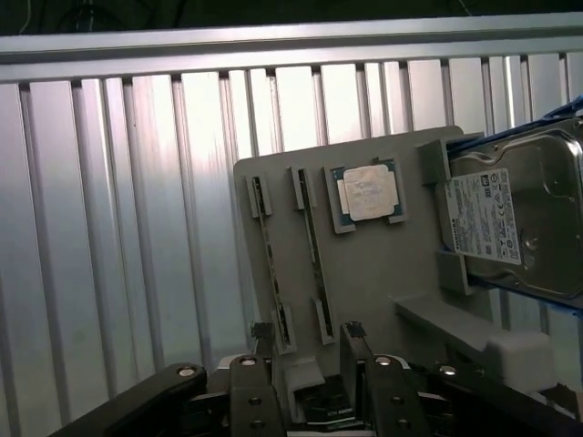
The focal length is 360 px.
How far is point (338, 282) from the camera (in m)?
0.31
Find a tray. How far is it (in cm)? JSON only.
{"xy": [365, 292], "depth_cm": 31.0}
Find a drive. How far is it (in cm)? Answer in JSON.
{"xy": [515, 213], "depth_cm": 22.0}
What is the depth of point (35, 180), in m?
0.29
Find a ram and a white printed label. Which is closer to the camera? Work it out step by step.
Ram: at (316, 250), depth ~ 28.6 cm
White printed label: at (483, 219), depth ~ 25.2 cm
Compare the depths: 25.2 < 28.6
Answer: white printed label
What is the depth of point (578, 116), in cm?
17.3
